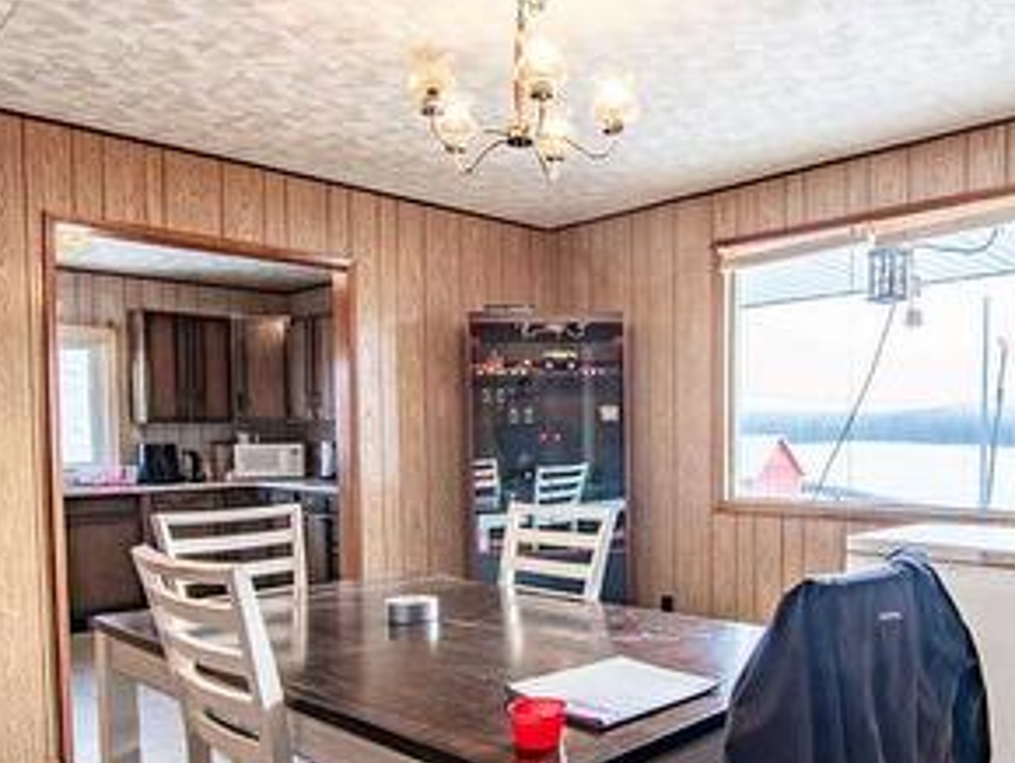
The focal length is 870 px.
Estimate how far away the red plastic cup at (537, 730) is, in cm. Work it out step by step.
Endpoints: (536, 697), (536, 756)
Actual span ≈ 8.5 cm
Apparent span = 756 − 697 = 59 px
Distance = focal length × actual span / apparent span = 870 × 8.5 / 59 = 125.3 cm
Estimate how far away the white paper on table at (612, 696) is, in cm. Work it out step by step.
Endpoints: (510, 691), (716, 683)
Actual span ≈ 37.3 cm
Apparent span = √((716 − 510)² + (691 − 683)²) = 206 px
Distance = focal length × actual span / apparent span = 870 × 37.3 / 206 = 157.5 cm
